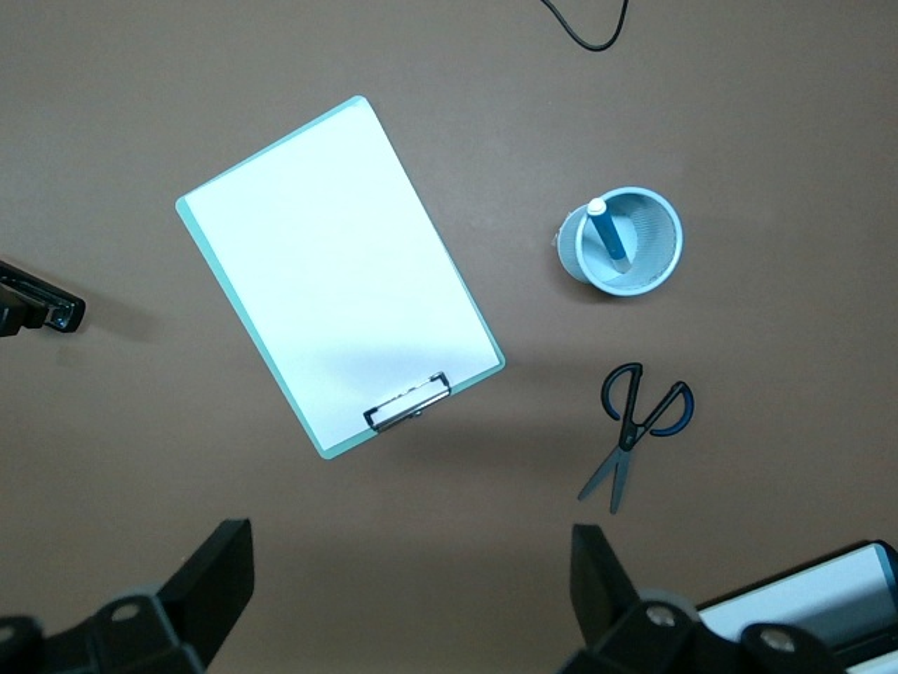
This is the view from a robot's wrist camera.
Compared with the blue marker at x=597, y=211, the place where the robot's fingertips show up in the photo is lower.
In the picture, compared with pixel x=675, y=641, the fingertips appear higher.
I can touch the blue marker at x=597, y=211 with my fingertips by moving 12.9 cm right, 13.0 cm up and 28.6 cm forward.
